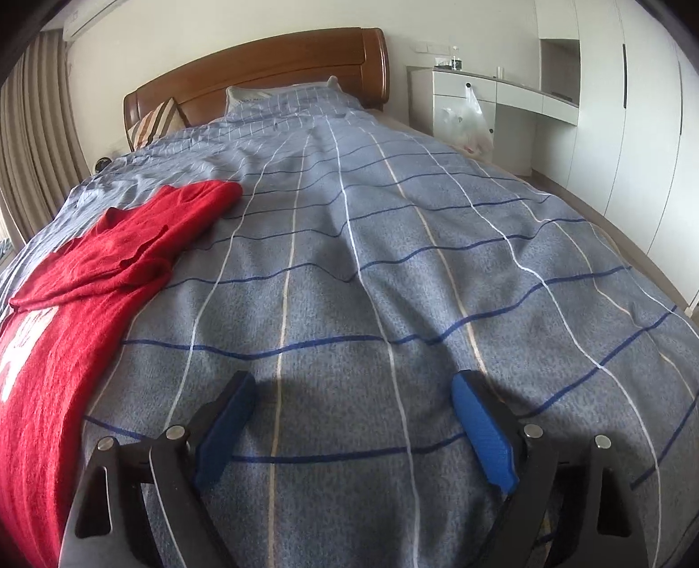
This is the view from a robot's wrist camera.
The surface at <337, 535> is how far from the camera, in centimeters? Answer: 5.7 centimeters
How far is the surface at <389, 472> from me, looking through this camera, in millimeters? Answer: 75 millimeters
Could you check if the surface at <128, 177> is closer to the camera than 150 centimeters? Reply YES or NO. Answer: YES
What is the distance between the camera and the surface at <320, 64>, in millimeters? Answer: 1242 millimeters
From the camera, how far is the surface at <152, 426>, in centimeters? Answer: 8.0 centimeters
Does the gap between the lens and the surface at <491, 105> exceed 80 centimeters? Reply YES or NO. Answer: YES
